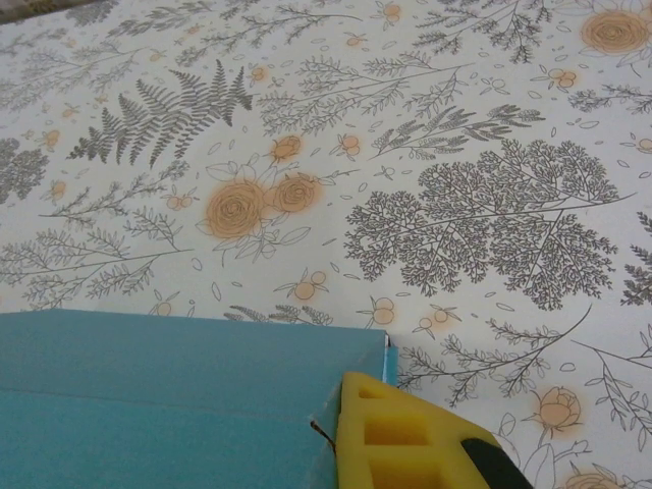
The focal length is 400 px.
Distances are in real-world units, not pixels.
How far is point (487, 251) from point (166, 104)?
269 millimetres

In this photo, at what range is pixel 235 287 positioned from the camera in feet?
0.795

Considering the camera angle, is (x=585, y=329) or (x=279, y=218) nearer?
(x=585, y=329)

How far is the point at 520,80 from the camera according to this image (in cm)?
26.5

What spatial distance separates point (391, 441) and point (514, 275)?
0.549ft

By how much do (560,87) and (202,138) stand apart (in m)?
0.251

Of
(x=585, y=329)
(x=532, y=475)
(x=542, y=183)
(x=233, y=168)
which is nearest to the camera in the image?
(x=532, y=475)

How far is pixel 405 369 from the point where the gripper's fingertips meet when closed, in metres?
0.121

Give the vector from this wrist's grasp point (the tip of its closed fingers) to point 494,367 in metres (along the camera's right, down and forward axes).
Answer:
(0.081, 0.026, 0.104)

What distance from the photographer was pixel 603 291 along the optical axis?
0.201 meters

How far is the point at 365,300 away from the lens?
0.734 feet

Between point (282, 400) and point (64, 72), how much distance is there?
1.376 feet

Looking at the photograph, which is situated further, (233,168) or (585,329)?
(233,168)

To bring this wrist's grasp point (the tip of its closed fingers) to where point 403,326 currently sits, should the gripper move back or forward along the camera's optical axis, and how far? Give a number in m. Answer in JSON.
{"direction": "forward", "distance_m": 0.120}

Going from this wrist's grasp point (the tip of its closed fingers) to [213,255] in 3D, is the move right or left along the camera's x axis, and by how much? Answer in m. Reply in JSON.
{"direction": "left", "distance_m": 0.075}

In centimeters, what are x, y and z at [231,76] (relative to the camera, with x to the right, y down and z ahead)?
(-7.9, -13.5, 32.0)

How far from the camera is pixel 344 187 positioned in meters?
0.257

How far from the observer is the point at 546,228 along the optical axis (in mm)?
221

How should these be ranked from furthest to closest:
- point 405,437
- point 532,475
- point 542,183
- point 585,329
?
1. point 542,183
2. point 585,329
3. point 532,475
4. point 405,437

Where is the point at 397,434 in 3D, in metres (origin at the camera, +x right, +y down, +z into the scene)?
(0.013, 0.035, 0.072)

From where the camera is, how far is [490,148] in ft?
0.815

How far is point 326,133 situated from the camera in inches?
10.93

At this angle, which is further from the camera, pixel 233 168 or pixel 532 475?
pixel 233 168

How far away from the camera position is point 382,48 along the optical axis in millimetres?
301

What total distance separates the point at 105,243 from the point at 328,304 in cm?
16.6

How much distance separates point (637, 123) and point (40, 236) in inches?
16.01

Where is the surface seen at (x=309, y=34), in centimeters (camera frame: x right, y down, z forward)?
(-1.6, -17.2, 32.4)
